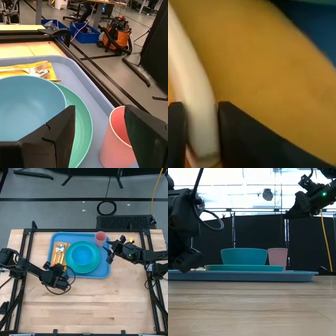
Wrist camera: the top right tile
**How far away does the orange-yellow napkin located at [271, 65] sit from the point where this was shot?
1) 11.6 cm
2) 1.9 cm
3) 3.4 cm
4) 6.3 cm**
1)

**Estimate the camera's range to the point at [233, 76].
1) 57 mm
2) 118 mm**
2)

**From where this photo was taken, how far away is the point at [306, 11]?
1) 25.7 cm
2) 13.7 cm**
2)

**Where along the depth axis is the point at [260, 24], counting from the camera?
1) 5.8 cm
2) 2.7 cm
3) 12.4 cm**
3)

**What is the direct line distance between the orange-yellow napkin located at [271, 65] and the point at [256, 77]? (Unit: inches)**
0.3 in

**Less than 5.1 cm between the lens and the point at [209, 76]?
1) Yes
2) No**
2)

